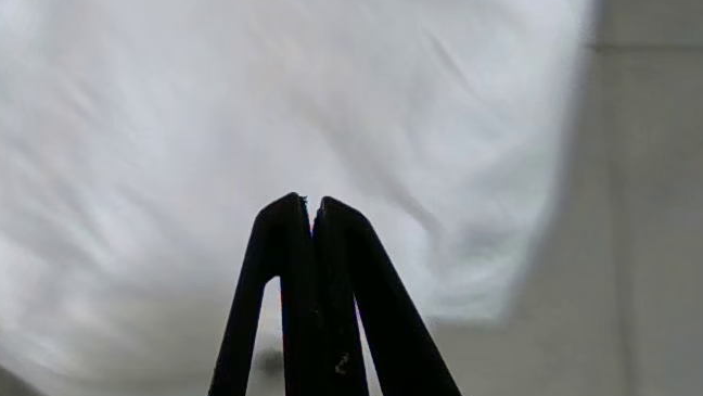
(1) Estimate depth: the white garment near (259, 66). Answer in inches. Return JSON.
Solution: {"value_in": 14.4}
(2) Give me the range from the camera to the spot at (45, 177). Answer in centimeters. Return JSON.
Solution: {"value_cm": 33.5}
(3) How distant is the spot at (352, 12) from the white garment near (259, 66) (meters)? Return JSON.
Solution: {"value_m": 0.054}
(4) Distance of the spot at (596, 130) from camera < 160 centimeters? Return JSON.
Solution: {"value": true}
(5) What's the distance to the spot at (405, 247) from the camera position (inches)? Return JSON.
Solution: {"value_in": 14.3}
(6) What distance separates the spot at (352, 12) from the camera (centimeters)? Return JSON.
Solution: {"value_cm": 35.4}
